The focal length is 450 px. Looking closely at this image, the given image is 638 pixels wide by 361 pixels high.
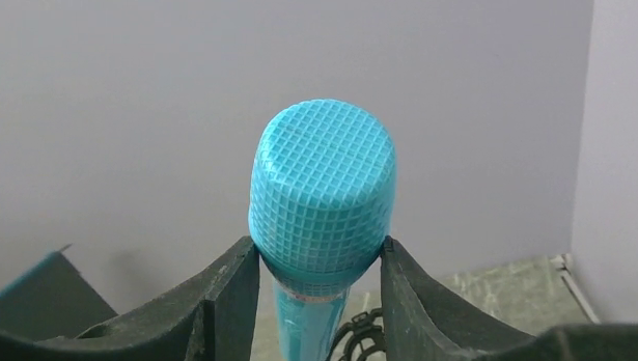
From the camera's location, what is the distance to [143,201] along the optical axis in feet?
2.311

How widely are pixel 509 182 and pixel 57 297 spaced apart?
68.3cm

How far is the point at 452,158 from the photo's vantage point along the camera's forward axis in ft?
2.175

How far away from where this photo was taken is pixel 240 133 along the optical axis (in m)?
0.639

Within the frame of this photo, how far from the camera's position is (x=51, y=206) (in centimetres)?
70.9

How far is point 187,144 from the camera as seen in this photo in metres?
0.649

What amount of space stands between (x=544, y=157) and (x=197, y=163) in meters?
0.517

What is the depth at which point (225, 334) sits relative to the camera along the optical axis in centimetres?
10.1

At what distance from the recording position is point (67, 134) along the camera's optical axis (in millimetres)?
640

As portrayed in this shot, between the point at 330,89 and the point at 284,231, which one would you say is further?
the point at 330,89

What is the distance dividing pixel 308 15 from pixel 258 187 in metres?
0.477

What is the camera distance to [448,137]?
0.643 m

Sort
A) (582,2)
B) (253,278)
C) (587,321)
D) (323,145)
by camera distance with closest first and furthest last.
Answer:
(323,145) → (253,278) → (582,2) → (587,321)

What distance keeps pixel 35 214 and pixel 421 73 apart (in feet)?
2.041

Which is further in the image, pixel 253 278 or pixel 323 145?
pixel 253 278

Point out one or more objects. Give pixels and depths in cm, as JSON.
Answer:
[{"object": "microphone", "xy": [323, 183], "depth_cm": 10.6}]

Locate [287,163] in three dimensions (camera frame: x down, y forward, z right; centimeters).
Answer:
(-0.4, 11.0, -0.7)

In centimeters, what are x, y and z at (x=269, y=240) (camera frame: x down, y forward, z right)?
(1.6, 12.2, -1.3)
